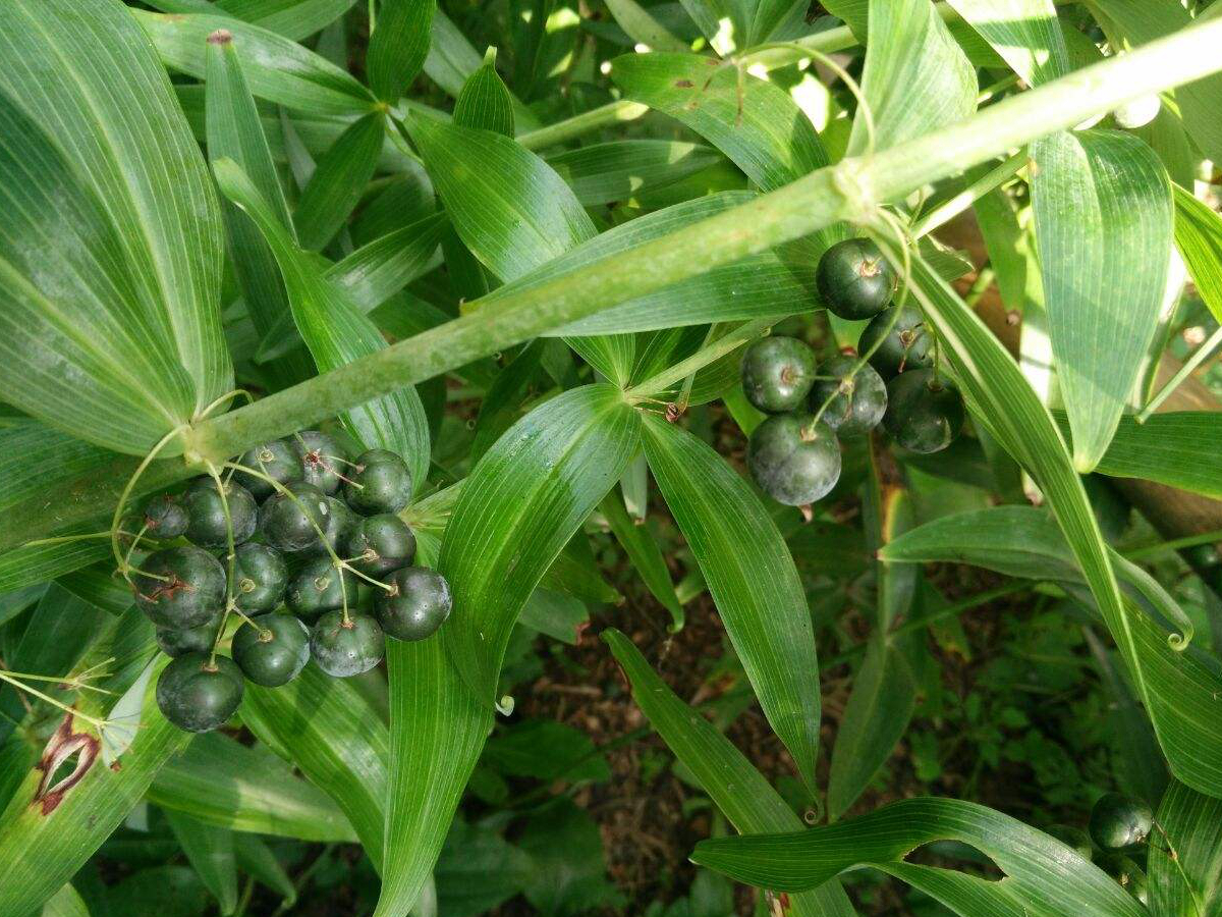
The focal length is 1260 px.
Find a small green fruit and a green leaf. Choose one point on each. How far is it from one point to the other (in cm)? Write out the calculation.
Small green fruit: pixel (794, 459), depth ≈ 15.4 cm
Green leaf: pixel (744, 581), depth ≈ 17.8 cm
Offset across the image ≈ 1.8 cm
Depth offset = 17.8 - 15.4 = 2.4 cm
Straight-line distance = sqrt(offset across the image^2 + depth offset^2) = sqrt(1.8^2 + 2.4^2) = 3.0 cm
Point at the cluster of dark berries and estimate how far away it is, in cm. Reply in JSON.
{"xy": [282, 573], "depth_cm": 16.3}
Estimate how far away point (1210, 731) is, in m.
0.181
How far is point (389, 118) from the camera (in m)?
0.225
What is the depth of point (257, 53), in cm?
20.5
